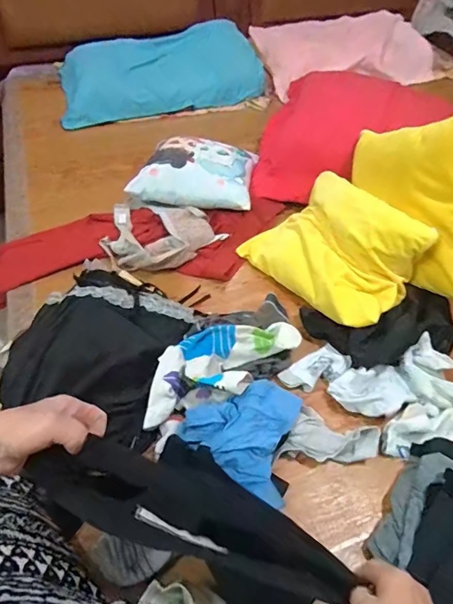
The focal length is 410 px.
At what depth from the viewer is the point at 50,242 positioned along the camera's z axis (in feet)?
3.188

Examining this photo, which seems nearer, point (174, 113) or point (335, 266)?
point (335, 266)

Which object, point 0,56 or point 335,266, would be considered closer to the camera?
point 335,266

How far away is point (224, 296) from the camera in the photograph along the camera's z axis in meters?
0.886

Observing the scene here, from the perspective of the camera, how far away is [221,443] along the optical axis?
2.027ft

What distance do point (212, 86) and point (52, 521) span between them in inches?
51.53

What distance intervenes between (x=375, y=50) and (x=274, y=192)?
859 mm

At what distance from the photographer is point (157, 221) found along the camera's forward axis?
0.969m

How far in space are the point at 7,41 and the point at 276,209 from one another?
3.839ft

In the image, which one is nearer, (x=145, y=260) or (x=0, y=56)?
(x=145, y=260)

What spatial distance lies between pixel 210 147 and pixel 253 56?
56.3 centimetres

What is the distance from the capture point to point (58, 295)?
794 millimetres

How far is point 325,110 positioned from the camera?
3.824 feet

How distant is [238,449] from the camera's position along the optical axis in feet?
2.006

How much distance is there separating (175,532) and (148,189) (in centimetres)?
76.5

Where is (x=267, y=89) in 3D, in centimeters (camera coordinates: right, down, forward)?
(14.0, -72.3, 139.2)

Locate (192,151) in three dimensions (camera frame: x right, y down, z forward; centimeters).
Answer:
(-8.6, -37.6, 102.3)

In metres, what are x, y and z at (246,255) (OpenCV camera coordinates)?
(0.047, -0.106, 0.937)

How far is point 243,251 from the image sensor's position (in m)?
0.941

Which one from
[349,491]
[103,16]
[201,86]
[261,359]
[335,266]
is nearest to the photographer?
[349,491]

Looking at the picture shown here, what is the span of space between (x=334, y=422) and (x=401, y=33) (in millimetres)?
1506

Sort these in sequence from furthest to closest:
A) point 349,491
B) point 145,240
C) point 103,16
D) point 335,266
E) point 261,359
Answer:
point 103,16 > point 145,240 > point 335,266 > point 261,359 > point 349,491

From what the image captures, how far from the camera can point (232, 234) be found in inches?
37.46
